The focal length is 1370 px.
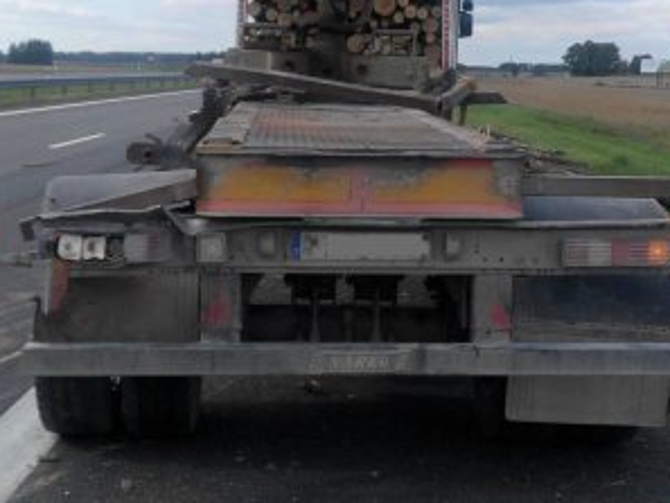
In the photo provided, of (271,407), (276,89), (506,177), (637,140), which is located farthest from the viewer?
(637,140)

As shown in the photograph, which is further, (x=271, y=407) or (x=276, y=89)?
(x=276, y=89)

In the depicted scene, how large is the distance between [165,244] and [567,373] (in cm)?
162

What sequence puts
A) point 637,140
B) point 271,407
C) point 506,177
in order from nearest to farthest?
point 506,177 < point 271,407 < point 637,140

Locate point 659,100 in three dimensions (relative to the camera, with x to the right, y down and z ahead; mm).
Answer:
(16252, -7562, 67917)

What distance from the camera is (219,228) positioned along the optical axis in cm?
515

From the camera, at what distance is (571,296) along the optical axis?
5332mm

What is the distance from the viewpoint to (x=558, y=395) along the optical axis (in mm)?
5466

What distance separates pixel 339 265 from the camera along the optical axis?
16.9 ft

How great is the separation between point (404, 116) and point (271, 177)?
2.66m

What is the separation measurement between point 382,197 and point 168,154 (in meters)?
2.08

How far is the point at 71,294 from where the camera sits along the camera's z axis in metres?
5.31

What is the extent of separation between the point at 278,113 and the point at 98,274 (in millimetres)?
2494

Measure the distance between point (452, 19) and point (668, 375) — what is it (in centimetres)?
584

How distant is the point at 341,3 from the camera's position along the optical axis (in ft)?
34.9

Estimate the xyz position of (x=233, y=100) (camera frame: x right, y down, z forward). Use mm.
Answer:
(-678, -1012, 9161)

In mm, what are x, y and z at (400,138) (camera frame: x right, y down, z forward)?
(278, -479, 5802)

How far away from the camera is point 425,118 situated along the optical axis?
7639 millimetres

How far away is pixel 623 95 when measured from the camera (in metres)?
72.7

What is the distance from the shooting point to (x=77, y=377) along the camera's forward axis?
5642 millimetres

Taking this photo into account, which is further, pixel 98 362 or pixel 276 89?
pixel 276 89

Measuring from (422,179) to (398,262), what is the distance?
12.9 inches

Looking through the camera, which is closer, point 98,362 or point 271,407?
point 98,362
